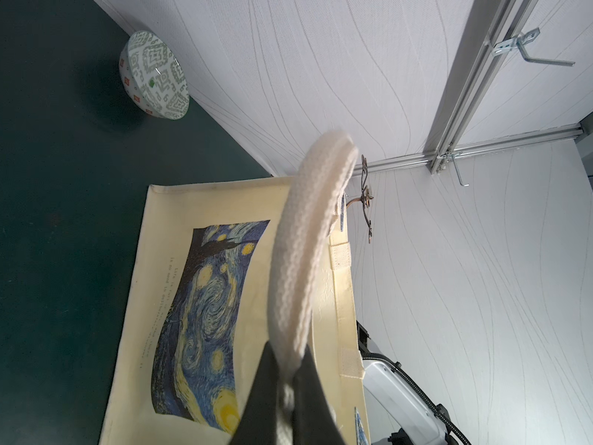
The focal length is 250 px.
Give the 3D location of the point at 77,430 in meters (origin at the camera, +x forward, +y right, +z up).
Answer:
(0.266, -0.244, -0.216)

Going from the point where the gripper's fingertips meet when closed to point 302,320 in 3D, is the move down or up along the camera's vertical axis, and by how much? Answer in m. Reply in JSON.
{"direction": "up", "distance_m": 0.021}

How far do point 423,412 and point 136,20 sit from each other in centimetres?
77.2

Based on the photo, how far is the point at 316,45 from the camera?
463 mm

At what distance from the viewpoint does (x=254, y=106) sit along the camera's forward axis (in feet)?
2.012

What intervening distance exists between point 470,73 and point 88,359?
757 millimetres

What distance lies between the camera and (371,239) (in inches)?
36.11

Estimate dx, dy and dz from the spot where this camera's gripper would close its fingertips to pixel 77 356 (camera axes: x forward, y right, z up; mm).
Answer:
(176, -245, -93)

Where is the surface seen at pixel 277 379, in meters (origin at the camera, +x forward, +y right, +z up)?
(0.074, -0.006, -0.043)

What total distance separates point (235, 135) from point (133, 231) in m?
0.444

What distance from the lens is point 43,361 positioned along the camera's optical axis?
24.3 centimetres

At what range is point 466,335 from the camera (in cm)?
77.6

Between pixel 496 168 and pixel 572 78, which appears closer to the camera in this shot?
pixel 572 78

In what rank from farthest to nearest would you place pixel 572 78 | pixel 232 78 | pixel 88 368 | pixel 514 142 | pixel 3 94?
1. pixel 514 142
2. pixel 572 78
3. pixel 232 78
4. pixel 88 368
5. pixel 3 94

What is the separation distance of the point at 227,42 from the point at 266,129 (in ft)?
0.895

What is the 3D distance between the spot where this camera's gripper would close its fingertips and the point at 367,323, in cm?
85.0

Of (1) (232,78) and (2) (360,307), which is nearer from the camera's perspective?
(1) (232,78)

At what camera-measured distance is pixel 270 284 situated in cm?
7.9

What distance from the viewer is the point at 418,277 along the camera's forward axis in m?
0.846

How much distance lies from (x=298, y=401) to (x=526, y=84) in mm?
806

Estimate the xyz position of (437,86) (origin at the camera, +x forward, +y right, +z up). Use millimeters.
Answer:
(584, 322, 291)

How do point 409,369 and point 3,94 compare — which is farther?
point 409,369

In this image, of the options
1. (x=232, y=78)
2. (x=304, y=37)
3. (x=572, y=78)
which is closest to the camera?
(x=304, y=37)

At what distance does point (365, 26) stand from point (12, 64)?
19.11 inches

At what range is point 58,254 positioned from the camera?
26.4 cm

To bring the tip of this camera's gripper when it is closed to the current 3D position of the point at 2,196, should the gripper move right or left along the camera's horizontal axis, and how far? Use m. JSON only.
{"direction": "left", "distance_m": 0.280}

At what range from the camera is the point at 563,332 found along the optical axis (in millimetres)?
706
